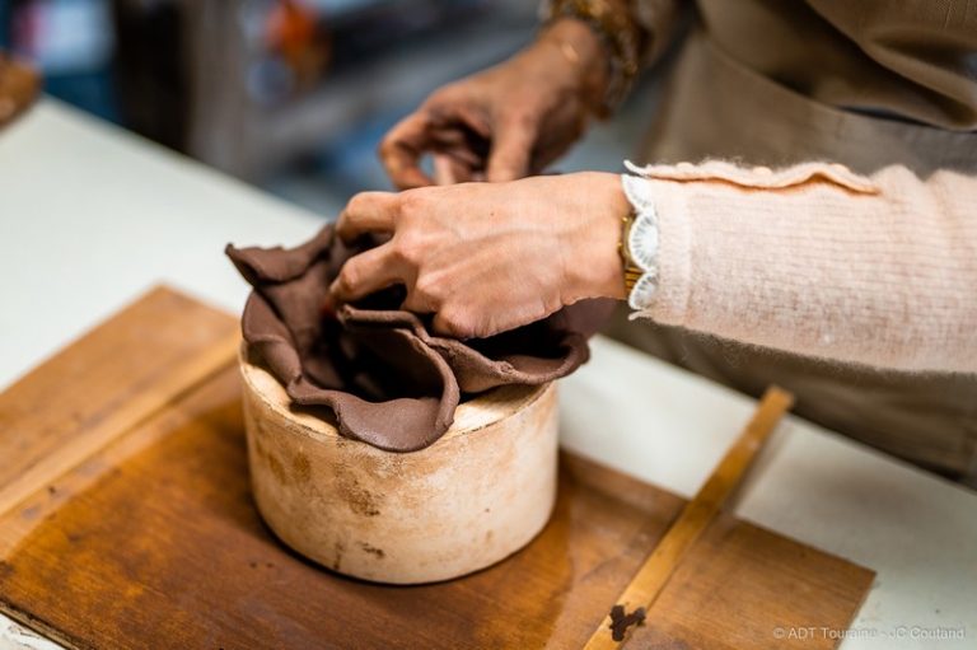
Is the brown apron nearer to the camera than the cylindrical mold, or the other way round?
For the cylindrical mold versus the brown apron, closer to the camera is the cylindrical mold.
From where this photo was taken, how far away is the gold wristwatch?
The gold wristwatch has a depth from the camera of 33.0 inches.
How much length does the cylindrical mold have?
The true length of the cylindrical mold, not its pixel size, is 6.3 inches.
